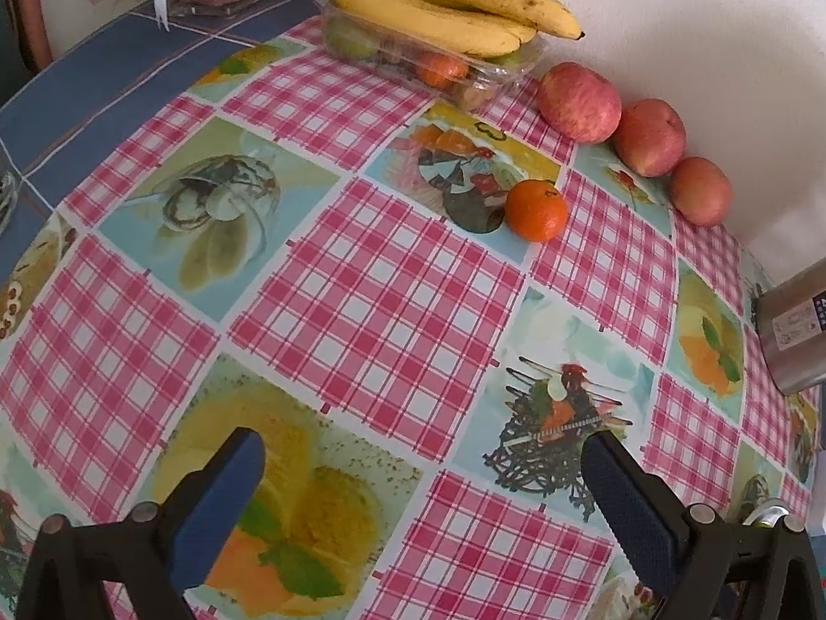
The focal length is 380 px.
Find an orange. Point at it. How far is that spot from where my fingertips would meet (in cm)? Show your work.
Where the fingertips would meet: at (418, 418), depth ≈ 13.1 cm
Orange: at (535, 205), depth ≈ 20.7 cm
Ahead = object depth - fingertip depth = 20.7 - 13.1 = 7.6 cm
Right of the fingertips ≈ 6.7 cm
Down from the fingertips ≈ -10.0 cm
Distance = sqrt(ahead^2 + right^2 + down^2) = sqrt(7.6^2 + 6.7^2 + (-10.0)^2) = 14.2 cm
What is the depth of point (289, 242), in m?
0.192
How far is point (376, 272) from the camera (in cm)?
19.9
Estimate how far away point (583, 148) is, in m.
0.297
